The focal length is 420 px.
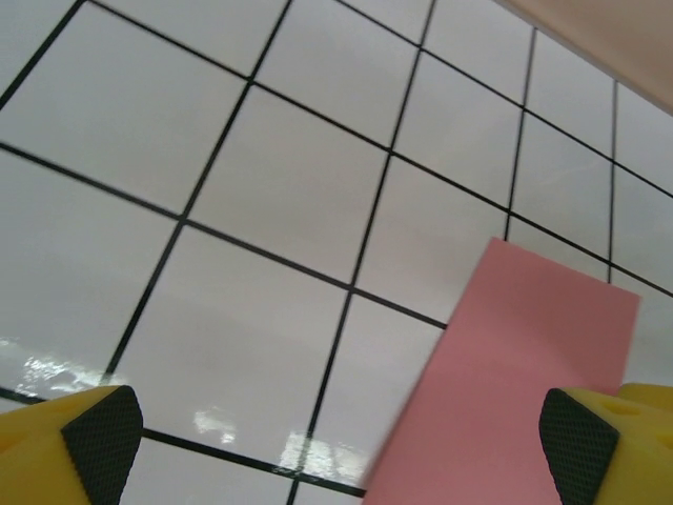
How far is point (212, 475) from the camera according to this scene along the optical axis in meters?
0.19

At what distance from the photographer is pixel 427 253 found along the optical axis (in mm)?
265

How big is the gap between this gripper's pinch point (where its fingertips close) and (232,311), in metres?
0.13

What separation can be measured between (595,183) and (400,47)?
0.647 ft

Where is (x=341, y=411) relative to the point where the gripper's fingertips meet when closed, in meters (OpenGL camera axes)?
(0.002, -0.048, -0.125)

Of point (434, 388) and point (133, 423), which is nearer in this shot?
point (133, 423)

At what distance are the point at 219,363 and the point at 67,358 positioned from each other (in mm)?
66

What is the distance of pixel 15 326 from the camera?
0.587 ft

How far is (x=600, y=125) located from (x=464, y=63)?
14.6 cm

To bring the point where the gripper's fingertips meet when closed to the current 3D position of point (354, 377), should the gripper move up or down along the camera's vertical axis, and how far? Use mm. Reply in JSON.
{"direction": "down", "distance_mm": 32}

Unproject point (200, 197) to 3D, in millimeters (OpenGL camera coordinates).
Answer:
(-72, 31, -224)

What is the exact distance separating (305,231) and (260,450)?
0.12 m

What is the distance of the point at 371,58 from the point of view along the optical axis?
0.965ft

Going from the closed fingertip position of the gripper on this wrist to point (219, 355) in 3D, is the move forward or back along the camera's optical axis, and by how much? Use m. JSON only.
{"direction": "forward", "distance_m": 0.111}

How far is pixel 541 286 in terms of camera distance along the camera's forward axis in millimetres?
291

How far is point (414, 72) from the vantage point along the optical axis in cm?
30.6

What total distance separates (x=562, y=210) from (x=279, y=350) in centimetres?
24.5

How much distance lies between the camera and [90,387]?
0.598 feet

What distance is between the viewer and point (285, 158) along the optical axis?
0.25 metres

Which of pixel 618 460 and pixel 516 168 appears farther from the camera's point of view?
pixel 516 168

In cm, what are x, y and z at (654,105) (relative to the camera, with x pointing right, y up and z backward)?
(31.6, 14.8, -40.7)

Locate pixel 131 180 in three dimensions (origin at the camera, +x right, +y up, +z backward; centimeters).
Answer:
(-10.5, 3.8, -21.3)

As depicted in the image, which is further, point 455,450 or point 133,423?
point 455,450

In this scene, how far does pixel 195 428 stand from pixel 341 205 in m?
0.14

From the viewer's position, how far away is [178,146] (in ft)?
0.74

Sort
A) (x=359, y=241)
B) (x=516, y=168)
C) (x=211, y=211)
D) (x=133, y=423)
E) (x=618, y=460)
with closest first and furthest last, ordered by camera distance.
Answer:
(x=618, y=460), (x=133, y=423), (x=211, y=211), (x=359, y=241), (x=516, y=168)

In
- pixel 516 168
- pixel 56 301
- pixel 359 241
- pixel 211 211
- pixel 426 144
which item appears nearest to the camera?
pixel 56 301
